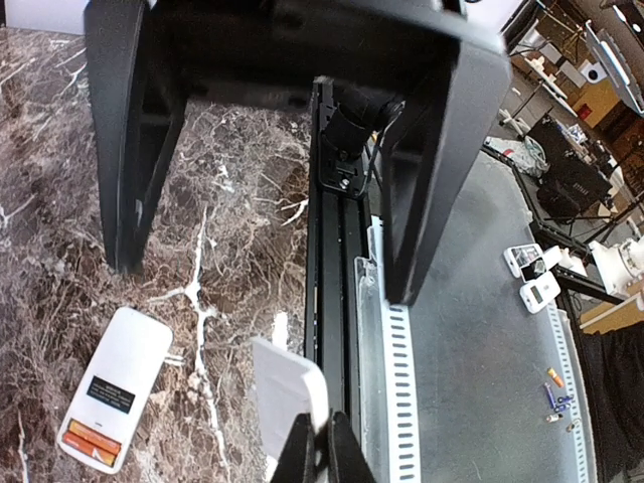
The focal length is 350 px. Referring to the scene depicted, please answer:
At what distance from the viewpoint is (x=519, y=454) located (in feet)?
1.091

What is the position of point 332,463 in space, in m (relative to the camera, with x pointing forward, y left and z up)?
(0.067, -0.004, -0.050)

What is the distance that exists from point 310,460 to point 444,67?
0.109 meters

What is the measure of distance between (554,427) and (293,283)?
449mm

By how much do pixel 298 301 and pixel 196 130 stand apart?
259 mm

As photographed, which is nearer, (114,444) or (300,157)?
(114,444)

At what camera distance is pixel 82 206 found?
0.986ft

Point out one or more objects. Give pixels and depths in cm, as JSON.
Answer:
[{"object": "black rail", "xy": [337, 303], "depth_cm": 36.1}, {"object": "small loose white cover plate", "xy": [287, 397], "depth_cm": 9.5}, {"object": "white slotted strip", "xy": [397, 404], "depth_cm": 31.9}]

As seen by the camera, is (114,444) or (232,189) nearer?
(114,444)

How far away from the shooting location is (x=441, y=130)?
0.276 ft

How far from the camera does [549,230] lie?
62.5 cm

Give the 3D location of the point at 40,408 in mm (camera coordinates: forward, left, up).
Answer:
(193, 218, -132)

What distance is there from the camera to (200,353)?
10.94 inches

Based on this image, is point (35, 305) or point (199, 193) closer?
point (35, 305)

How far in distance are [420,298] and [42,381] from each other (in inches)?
16.01

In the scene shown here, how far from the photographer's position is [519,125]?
11.404ft

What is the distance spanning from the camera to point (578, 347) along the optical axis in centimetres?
50.3

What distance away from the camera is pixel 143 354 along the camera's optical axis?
0.241 meters
